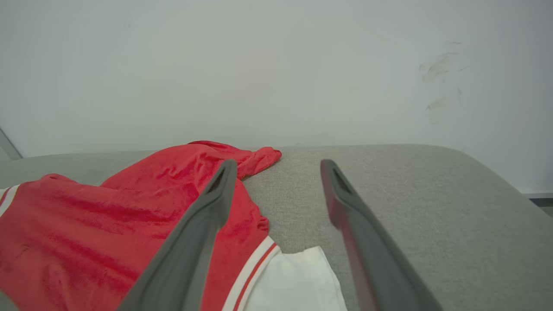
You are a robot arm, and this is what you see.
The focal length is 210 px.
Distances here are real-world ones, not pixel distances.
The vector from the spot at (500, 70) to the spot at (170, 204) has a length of 75.1 cm.
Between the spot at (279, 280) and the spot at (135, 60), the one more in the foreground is the spot at (279, 280).
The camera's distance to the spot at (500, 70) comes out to 46.9 cm.
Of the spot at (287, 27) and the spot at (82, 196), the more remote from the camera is the spot at (287, 27).
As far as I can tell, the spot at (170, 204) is 26.6 cm from the camera.
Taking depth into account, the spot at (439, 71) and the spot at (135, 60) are 75.0 cm apart.
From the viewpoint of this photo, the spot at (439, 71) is 48.4 cm away.
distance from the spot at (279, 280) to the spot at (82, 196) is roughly 25.6 cm
